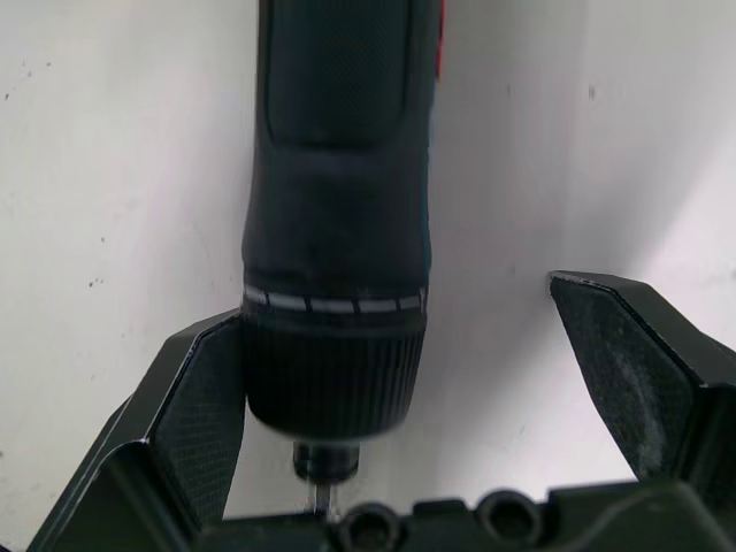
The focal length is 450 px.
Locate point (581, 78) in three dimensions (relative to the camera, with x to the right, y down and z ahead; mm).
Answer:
(49, -45, 103)

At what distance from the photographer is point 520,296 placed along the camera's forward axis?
0.11 m

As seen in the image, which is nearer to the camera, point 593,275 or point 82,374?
point 593,275

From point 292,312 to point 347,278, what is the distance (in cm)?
1.1

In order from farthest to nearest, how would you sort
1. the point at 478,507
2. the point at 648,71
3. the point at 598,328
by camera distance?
the point at 648,71 > the point at 598,328 > the point at 478,507

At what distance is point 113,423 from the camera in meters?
0.07

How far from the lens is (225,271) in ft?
0.38

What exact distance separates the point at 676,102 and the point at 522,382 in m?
0.07

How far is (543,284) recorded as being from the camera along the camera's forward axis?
10.8 cm

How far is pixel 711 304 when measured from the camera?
0.347 ft

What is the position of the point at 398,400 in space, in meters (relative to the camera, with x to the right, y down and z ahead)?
(0.006, 0.025, 0.089)

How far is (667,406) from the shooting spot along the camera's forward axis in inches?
2.52

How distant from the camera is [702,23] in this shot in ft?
0.33

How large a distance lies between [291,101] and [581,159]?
2.73 inches

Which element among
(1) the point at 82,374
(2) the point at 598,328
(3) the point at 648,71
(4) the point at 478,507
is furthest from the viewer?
(1) the point at 82,374

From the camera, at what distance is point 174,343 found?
0.08 metres

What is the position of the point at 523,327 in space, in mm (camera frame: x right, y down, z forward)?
(37, 13, 109)

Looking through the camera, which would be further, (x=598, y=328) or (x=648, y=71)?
(x=648, y=71)

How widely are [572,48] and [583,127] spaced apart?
0.059ft

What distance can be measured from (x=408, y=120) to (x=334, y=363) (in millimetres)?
44

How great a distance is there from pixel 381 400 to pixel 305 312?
0.076 feet

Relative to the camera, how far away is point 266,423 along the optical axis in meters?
0.09

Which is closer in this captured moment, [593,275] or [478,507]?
[478,507]
